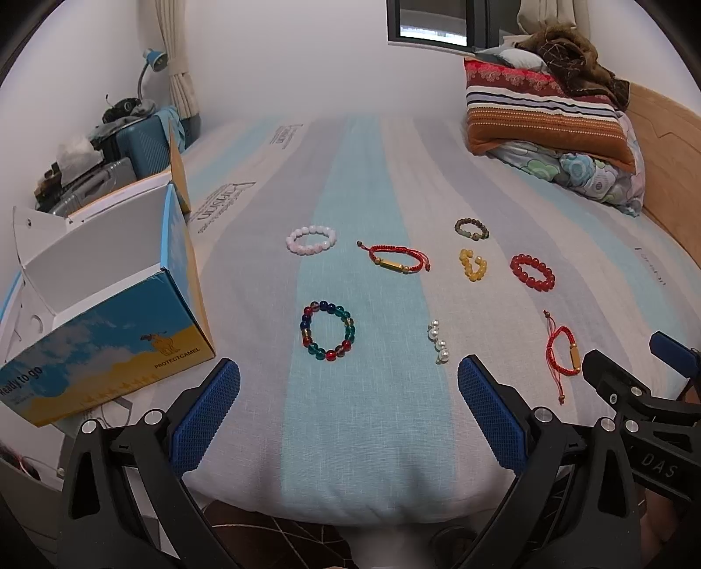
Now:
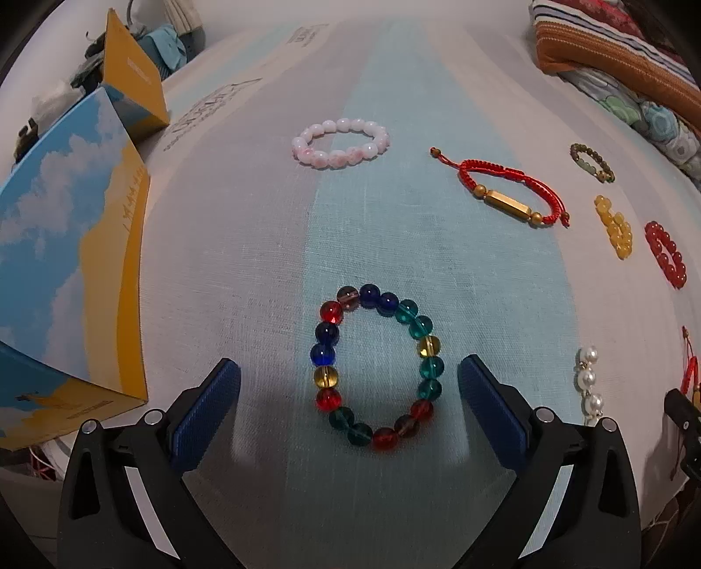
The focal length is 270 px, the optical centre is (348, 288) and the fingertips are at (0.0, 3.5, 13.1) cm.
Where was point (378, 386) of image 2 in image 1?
[327, 337]
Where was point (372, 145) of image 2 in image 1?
[327, 241]
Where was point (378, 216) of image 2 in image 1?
[328, 274]
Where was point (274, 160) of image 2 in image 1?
[277, 247]
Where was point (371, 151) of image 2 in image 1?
[326, 245]
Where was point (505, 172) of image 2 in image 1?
[396, 249]
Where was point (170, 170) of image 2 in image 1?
[208, 246]
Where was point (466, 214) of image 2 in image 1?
[370, 271]
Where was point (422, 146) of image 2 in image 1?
[353, 239]
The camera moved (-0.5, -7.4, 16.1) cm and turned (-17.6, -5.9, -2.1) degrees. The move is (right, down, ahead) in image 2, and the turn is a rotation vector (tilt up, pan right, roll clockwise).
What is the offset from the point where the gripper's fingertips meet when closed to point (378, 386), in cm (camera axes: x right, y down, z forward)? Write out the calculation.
In image 1: (327, 337)
Lens distortion: small
Without the rotation = (327, 337) rotated by (17.6, 5.9, 2.1) degrees = (355, 253)
Parallax in y = 253 − 386 = -133 px
Pixels from centre = 253 − 288 = -35 px
Depth = (focal length × move down − pixels from centre × move ahead) / parallax = (270 × (-7.4) − (-35) × 16.1) / (-133) = (-1998 − (-563.5)) / (-133) = -1434.5 / (-133) = 10.8 cm
Right of the camera ≈ 1.3 cm
Down from the camera ≈ 4.1 cm
Offset = (right, down, depth) − fingertips = (1.3, 4.1, 10.8) − (0.0, 3.5, 13.1) = (1.3, 0.6, -2.3) cm
Would closing now pinch that exact spot? yes
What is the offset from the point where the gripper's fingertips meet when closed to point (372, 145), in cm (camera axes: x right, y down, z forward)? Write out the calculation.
In image 1: (327, 241)
Lens distortion: too large to triangulate
Estimated depth ≈ 16.5 cm
Right of the camera ≈ 1.6 cm
Down from the camera ≈ -9.7 cm
Offset = (right, down, depth) − fingertips = (1.6, -9.7, 16.5) − (0.0, 3.5, 13.1) = (1.6, -13.2, 3.4) cm
Would closing now pinch that exact spot? no
